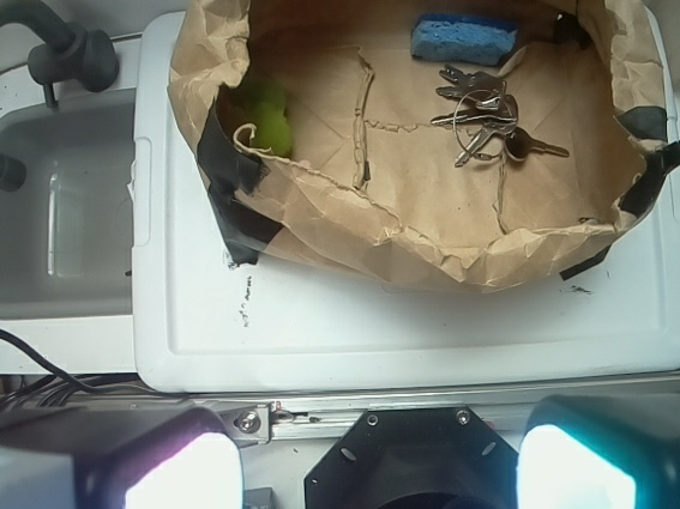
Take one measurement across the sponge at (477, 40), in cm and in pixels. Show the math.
True size ≈ 7.3 cm
Opposite edges: (412, 35), (516, 44)
Size in pixels = √((516 - 412)² + (44 - 35)²) = 104 px
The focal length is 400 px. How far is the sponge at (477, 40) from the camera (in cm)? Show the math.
Depth = focal length × true size / size in pixels = 400 × 7.3 / 104 = 28.1 cm
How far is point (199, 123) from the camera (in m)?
0.169
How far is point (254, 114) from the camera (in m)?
0.255
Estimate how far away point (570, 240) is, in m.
0.166
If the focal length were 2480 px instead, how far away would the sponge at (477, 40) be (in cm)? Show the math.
Depth = focal length × true size / size in pixels = 2480 × 7.3 / 104 = 174.1 cm
